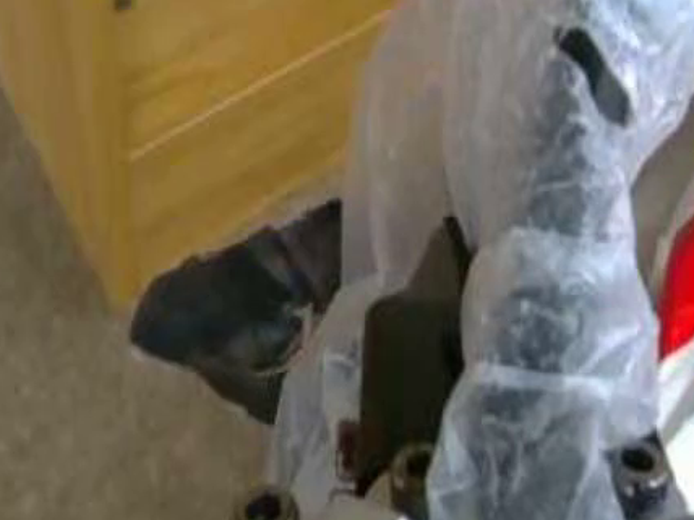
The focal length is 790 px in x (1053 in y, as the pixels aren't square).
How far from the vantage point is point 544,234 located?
4.29 inches

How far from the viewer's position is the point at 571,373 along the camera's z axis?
0.10 meters

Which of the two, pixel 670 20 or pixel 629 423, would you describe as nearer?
pixel 629 423

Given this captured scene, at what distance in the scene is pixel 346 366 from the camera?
145 mm

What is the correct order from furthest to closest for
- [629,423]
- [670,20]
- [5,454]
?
1. [5,454]
2. [670,20]
3. [629,423]

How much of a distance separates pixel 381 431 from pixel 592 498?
33 millimetres

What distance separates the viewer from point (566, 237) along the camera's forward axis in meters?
0.11

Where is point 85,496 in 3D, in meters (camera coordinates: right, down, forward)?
(-0.126, 0.086, 0.390)

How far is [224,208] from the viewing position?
17.33 inches

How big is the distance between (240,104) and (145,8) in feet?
0.20

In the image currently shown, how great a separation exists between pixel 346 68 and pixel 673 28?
0.32 meters

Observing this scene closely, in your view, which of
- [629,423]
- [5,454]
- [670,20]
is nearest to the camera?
[629,423]

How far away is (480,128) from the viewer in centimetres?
12.7

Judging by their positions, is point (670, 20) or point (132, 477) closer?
point (670, 20)

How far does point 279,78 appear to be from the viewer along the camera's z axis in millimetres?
404

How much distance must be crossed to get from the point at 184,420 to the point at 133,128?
0.378ft

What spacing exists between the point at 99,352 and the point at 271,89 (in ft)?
0.45

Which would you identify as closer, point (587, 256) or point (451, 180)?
point (587, 256)

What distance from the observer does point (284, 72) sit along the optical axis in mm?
404

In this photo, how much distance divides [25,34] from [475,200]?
338 mm

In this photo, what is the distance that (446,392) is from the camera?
0.11 m

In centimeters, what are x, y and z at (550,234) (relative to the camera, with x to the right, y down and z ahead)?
(2.8, -0.3, 10.9)

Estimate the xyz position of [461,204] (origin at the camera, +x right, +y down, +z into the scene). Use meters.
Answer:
(0.019, -0.007, 0.131)
